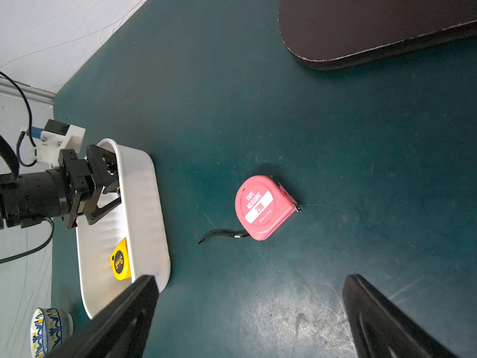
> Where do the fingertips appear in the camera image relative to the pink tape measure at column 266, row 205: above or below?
below
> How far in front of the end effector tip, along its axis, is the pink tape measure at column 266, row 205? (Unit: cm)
~11.4 cm
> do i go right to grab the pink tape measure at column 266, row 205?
yes
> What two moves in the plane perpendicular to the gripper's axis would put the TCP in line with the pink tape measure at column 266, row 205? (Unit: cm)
right: 1.9 cm, down: 3.3 cm
